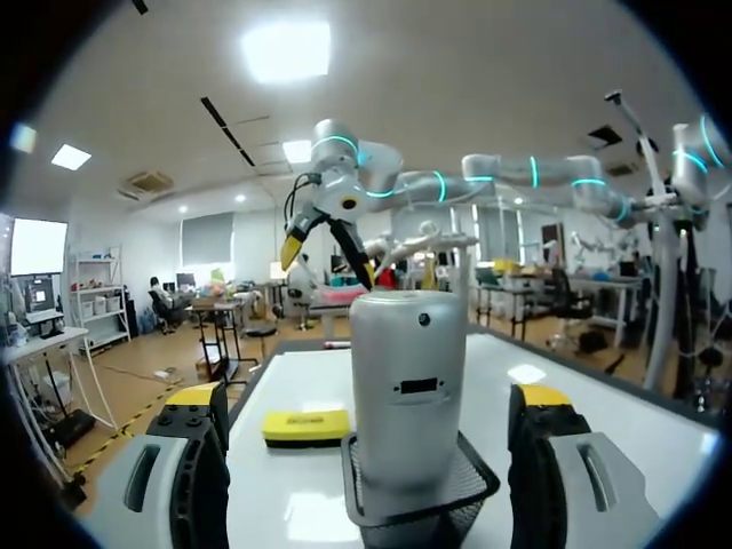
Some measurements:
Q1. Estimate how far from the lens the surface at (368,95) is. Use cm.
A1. 183.0 cm

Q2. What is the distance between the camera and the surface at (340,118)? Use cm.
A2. 221.3 cm

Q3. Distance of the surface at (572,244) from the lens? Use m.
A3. 2.926 m

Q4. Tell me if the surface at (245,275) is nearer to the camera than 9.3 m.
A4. yes

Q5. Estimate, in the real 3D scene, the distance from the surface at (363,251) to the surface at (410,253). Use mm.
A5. 1305 mm

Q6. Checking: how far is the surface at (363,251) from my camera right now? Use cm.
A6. 41.1 cm

